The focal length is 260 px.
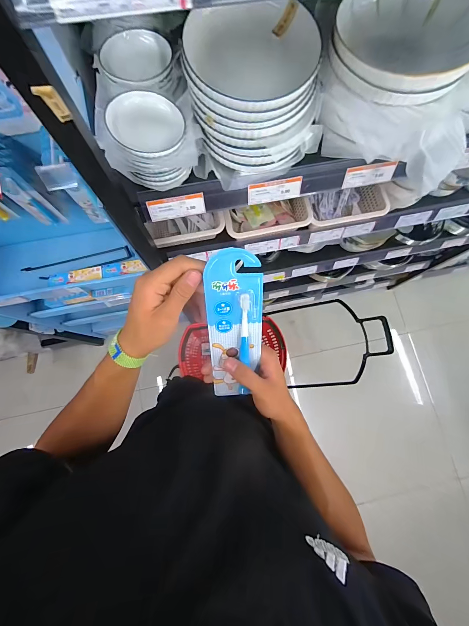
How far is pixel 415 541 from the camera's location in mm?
1765

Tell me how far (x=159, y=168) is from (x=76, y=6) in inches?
7.79

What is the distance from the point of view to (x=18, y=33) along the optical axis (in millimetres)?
194

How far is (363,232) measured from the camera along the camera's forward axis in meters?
0.71

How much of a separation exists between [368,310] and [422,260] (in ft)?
1.83

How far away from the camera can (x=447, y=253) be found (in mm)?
1208

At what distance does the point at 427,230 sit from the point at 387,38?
0.74 metres

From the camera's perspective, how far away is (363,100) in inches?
14.57

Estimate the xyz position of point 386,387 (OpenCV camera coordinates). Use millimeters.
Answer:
(1065, 521, 1876)

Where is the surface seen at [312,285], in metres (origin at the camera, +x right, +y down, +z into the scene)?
(0.367, -0.130, 1.250)

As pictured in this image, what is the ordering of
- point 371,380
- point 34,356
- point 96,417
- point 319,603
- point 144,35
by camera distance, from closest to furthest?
1. point 319,603
2. point 96,417
3. point 144,35
4. point 34,356
5. point 371,380

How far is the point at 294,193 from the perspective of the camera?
0.48 meters

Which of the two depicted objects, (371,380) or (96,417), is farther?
(371,380)

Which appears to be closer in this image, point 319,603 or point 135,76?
point 319,603

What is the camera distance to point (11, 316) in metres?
0.86

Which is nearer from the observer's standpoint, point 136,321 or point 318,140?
point 136,321

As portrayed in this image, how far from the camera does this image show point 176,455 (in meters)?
0.31

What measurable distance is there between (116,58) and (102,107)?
10.7 centimetres

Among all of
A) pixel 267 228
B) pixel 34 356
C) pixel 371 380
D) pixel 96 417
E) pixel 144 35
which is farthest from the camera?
pixel 371 380

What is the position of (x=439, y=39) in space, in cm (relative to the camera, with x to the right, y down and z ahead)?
(30.0, -40.2, 38.3)

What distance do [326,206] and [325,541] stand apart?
0.65 metres

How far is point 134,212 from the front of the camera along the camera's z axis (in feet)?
1.47

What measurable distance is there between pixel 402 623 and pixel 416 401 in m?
1.80
